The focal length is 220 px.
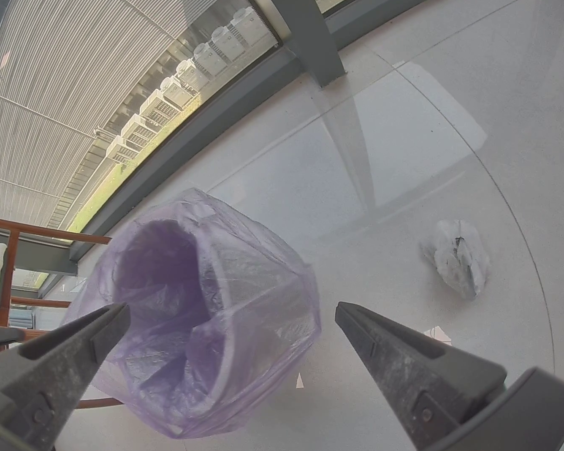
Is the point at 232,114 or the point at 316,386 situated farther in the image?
the point at 232,114

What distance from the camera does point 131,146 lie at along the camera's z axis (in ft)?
1.765

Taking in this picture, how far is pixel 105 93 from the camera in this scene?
0.365 meters

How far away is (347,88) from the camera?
15.37 inches

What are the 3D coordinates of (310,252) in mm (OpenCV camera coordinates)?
(49, 46, 381)

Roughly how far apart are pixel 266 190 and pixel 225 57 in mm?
338

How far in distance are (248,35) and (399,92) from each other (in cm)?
34.6

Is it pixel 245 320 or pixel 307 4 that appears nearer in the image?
pixel 245 320

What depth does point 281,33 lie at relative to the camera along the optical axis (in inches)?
14.15

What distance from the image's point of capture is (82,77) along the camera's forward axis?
298mm

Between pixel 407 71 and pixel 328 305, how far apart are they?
17.49 inches

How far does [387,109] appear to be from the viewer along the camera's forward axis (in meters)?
0.353

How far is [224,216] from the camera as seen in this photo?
20.6cm

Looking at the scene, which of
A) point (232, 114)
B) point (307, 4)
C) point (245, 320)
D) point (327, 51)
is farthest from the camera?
point (232, 114)

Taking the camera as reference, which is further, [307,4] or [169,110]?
[169,110]

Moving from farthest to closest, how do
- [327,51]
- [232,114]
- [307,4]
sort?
[232,114] > [327,51] > [307,4]

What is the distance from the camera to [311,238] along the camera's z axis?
0.384 metres

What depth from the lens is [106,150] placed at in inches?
20.05

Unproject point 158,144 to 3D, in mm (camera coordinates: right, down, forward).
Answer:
(-373, -248, 569)

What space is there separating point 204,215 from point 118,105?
50.0cm

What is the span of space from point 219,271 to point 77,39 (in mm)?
558

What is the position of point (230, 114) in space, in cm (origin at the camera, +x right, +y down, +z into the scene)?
(-11.9, -27.0, 48.2)

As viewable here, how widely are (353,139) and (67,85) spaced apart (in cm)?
66.0
